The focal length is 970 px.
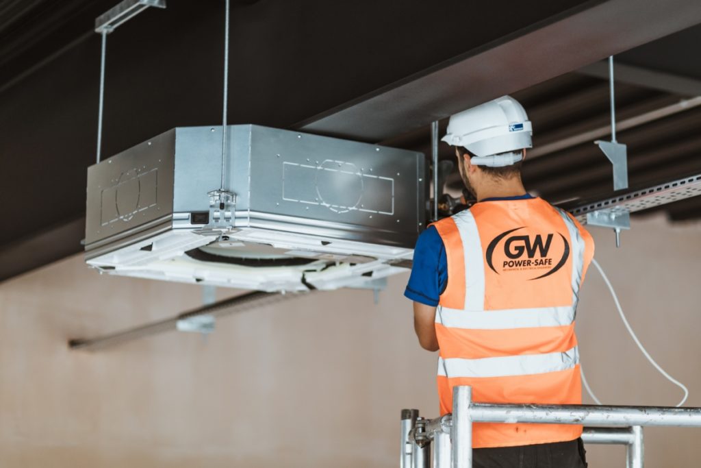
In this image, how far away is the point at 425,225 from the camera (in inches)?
153

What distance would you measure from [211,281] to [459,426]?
2.35 meters

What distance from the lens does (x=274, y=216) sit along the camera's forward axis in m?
3.51

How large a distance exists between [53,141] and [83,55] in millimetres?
520

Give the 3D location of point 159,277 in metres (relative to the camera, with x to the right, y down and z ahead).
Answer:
(-0.87, 0.20, 4.43)

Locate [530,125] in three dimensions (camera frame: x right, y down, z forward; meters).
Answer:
(0.61, -0.37, 3.32)

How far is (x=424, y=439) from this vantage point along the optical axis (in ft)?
9.38

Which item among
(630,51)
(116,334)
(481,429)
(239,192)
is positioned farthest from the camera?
(116,334)

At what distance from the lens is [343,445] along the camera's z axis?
31.7 ft

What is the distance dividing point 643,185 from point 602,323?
786cm

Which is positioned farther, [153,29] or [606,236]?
[606,236]

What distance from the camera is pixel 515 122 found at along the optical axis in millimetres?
3293

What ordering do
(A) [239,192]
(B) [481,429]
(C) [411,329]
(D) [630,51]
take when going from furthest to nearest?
(C) [411,329], (D) [630,51], (A) [239,192], (B) [481,429]

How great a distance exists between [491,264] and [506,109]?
0.70 meters

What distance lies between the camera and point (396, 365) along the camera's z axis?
10.1 meters

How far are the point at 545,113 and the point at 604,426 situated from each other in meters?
4.18

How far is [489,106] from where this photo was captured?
3.38 metres

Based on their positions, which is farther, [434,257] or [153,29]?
[153,29]

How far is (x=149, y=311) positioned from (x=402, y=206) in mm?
5744

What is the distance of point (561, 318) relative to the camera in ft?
9.52

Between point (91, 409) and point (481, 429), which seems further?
point (91, 409)

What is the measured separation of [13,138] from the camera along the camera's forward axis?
5.85 m

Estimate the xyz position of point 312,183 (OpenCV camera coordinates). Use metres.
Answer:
(-0.14, -0.19, 3.62)
